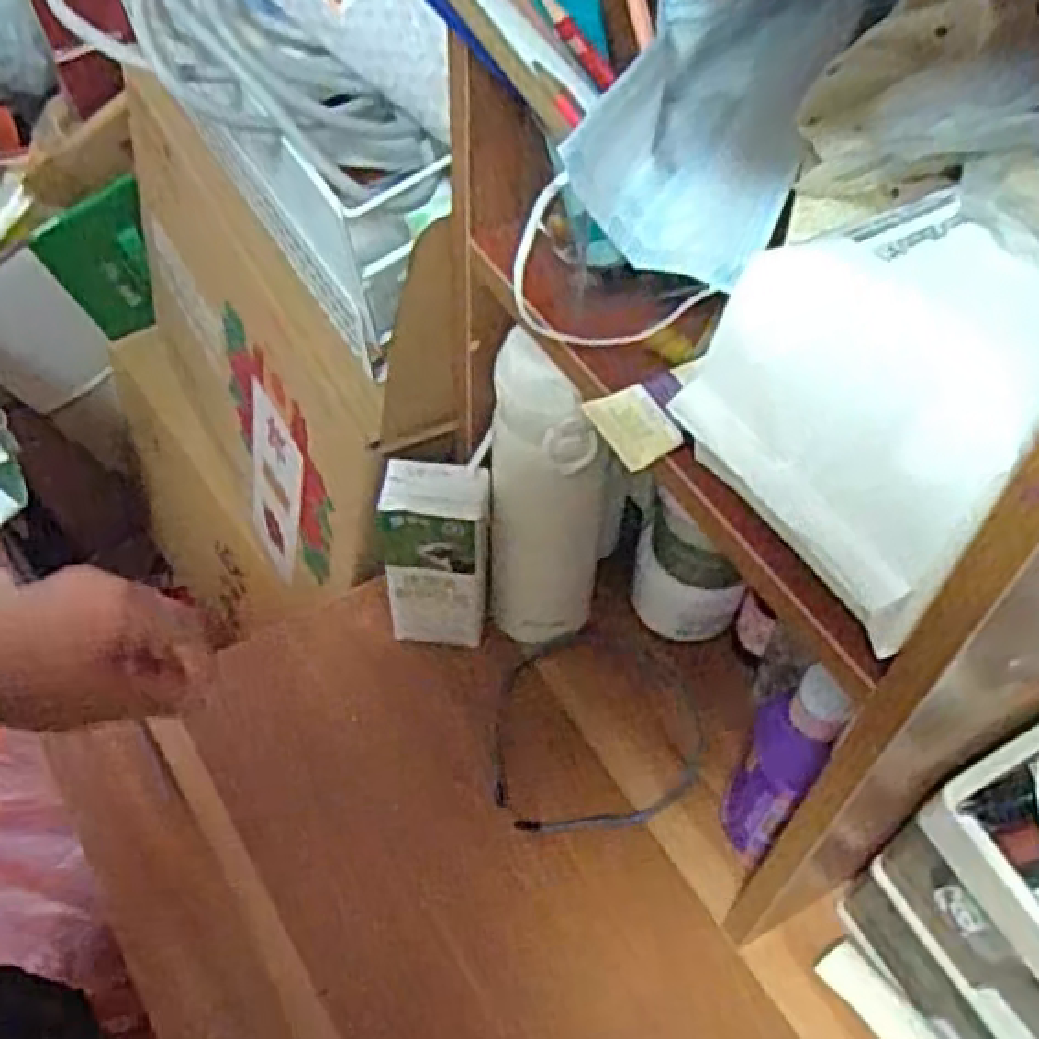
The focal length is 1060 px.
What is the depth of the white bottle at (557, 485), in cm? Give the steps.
Endpoints: (525, 329), (525, 645)
Real size ~ 17.5 cm
Size in the image = 645 - 329 = 316 px
Distance from the camera = focal length * real size / size in the image = 1060 * 17.5 / 316 = 58.7 cm
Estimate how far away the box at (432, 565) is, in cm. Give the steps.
Endpoints: (435, 461), (431, 647)
Real size ~ 10.8 cm
Size in the image = sqrt((435 - 431)**2 + (647 - 461)**2) = 186 px
Distance from the camera = focal length * real size / size in the image = 1060 * 10.8 / 186 = 61.5 cm
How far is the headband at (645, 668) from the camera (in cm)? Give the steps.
Endpoints: (489, 743), (709, 743)
Real size ~ 13.1 cm
Size in the image = 709 - 489 = 220 px
Distance from the camera = focal length * real size / size in the image = 1060 * 13.1 / 220 = 63.1 cm
